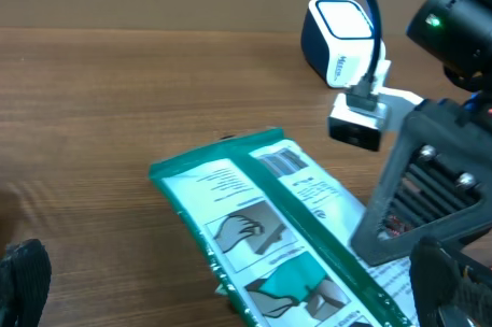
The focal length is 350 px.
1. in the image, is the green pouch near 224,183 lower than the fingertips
No.
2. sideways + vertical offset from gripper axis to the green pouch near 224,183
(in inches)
Left 0.2 inches and down 3.5 inches.
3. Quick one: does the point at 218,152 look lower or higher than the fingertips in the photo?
Higher.
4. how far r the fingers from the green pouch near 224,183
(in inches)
7.4 inches.
